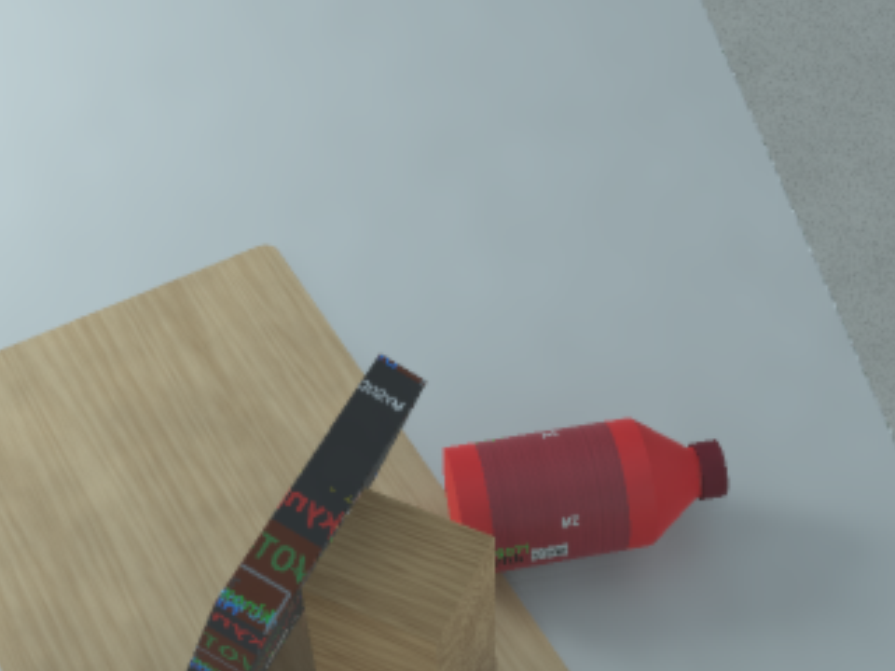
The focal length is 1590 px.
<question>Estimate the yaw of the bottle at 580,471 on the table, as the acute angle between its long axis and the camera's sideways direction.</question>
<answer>10°</answer>
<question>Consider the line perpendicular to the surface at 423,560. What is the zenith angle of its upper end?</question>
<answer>0°</answer>
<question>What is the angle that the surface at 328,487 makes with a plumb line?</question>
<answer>71°</answer>
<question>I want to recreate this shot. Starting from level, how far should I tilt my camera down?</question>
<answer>49°</answer>
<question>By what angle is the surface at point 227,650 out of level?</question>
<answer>90°</answer>
